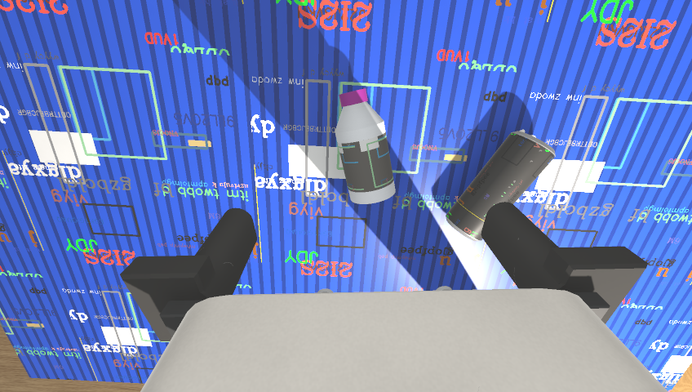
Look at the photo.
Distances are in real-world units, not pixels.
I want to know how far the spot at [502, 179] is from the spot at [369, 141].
16.0 cm
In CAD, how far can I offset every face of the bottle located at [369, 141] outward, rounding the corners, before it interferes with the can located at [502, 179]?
8.0 cm
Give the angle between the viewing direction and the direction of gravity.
21 deg
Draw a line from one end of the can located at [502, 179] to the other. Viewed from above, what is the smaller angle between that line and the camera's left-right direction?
60 deg
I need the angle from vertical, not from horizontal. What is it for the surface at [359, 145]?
82 deg
